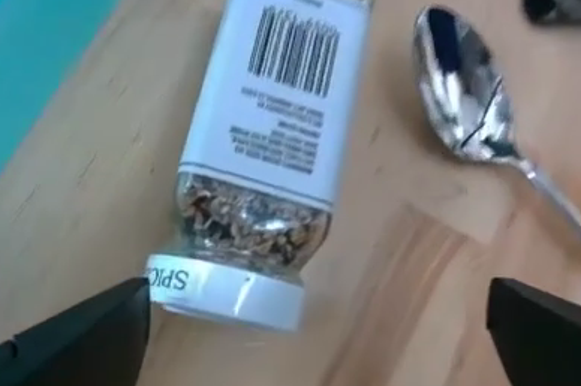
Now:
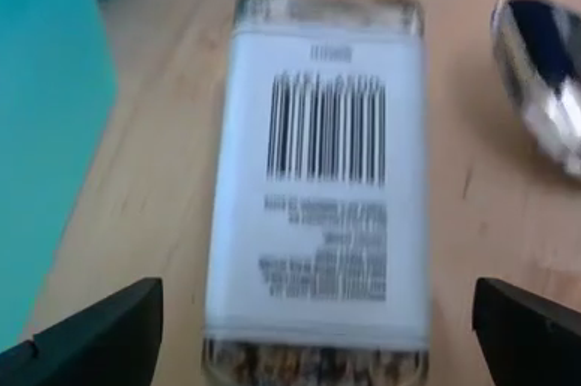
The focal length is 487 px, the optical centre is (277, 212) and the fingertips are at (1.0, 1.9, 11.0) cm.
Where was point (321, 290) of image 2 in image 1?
[269, 156]
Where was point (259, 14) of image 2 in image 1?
out of view
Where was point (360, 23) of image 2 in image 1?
out of view
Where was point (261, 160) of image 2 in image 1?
[244, 61]
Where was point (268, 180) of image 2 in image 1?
[247, 75]
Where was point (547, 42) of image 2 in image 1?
[447, 43]
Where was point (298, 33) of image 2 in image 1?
out of view
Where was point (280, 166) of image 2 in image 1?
[257, 68]
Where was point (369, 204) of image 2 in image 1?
[312, 109]
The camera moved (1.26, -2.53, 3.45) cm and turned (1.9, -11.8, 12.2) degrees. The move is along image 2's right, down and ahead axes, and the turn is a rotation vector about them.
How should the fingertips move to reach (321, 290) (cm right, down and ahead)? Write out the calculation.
In image 1: (269, 156)
Lens distortion: small
With the camera's turn undone = (269, 156) rotated by (-1.9, 11.8, -12.2) degrees = (359, 164)
Shift in y = 164 − 290 = -126 px
Pixels from centre = 164 − 212 = -48 px
Depth = (focal length × move down − pixels from centre × move ahead) ÷ shift = (487 × (-2.53) − (-48) × 3.45) ÷ (-126) = (-1232.11 − (-165.6)) ÷ (-126) = -1066.51 ÷ (-126) = 8.5 cm
Right of the camera = (x − centre x) × depth ÷ focal length = (321 − 277) × 8.5 ÷ 487 = 0.8 cm
Down from the camera = (y − centre y) × depth ÷ focal length = (290 − 212) × 8.5 ÷ 487 = 1.4 cm
Offset = (right, down, depth) − fingertips = (0.8, 1.4, 8.5) − (1.0, 1.9, 11.0) = (-0.2, -0.5, -2.5) cm
Would closing now pinch that exact spot? maybe
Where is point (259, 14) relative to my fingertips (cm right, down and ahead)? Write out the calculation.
In image 1: out of view, so can't triangulate
Depth by eye ≈ 10.0 cm
Right of the camera = (x − centre x) × depth ÷ focal length = (259 − 277) × 10.0 ÷ 487 = -0.4 cm
Down from the camera = (y − centre y) × depth ÷ focal length = (14 − 212) × 10.0 ÷ 487 = -4.1 cm
Offset = (right, down, depth) − fingertips = (-0.4, -4.1, 10.0) − (1.0, 1.9, 11.0) = (-1.4, -6.0, -1.0) cm
Would closing now pinch that exact spot? no
